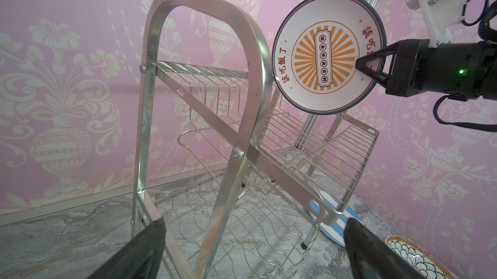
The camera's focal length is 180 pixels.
Which horizontal and vertical shift centers the end effector on the orange sunburst at (324,55), in centimeters?
13.3 centimetres right, 3.8 centimetres up.
how far forward along the gripper's pointing direction is the orange sunburst at (324,55) relative to the finger tips
Give it in centimeters.
Around 30.5 centimetres.
